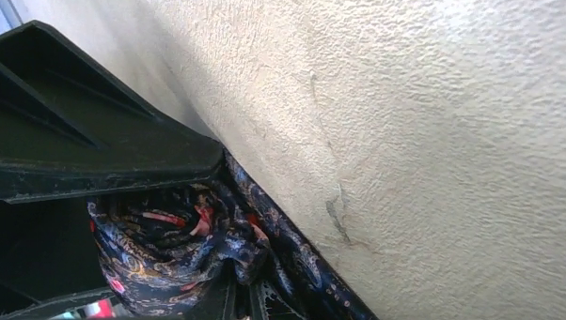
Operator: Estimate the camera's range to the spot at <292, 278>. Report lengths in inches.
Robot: 5 in
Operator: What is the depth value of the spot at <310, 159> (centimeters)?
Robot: 10 cm
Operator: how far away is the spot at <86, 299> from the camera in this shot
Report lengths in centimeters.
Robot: 16 cm
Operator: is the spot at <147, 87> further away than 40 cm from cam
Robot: No
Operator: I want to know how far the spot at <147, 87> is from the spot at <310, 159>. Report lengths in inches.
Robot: 4 in
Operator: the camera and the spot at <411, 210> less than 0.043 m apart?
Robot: No
